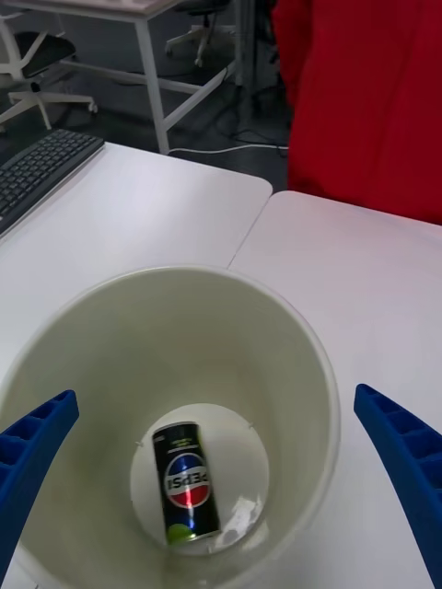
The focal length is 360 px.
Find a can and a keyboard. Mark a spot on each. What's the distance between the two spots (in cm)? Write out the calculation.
Can: at (188, 500), depth ≈ 33.6 cm
Keyboard: at (23, 180), depth ≈ 69.8 cm
Offset in the image plane ≈ 54.4 cm
Depth offset = 69.8 - 33.6 = 36.2 cm
Straight-line distance = √(offset in the image plane² + depth offset²) = √(54.4² + 36.2²) = 65.3 cm
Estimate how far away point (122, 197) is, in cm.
69.2
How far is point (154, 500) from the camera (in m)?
0.370
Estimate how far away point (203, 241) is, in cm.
61.0
